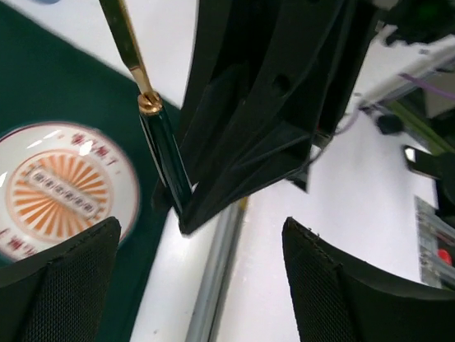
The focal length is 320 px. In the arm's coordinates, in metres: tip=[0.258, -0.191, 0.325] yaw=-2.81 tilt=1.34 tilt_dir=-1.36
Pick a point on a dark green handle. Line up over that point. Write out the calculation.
Dark green handle: at (155, 125)
Going straight down, the gripper lands at: (197, 223)
Offset right in the picture ≈ -0.035 m
Offset up in the picture ≈ 0.018 m
Picture right, in the arm's axes = (cos(yaw), sin(yaw)) = (cos(-2.81), sin(-2.81)) = (-0.946, -0.326)
Picture up, in the arm's axes = (-sin(yaw), cos(yaw)) = (0.326, -0.946)
Move = offset right * picture right + offset up * picture up = -0.035 * (-0.946, -0.326) + 0.018 * (0.326, -0.946) = (0.039, -0.006) m
New position = tip + move = (0.258, -0.191) + (0.039, -0.006) = (0.297, -0.197) m
Length of the move = sqrt(0.039^2 + (-0.006)^2) = 0.039 m
Lined up before the move (within 0.02 m)? 0.039 >= 0.02, so no
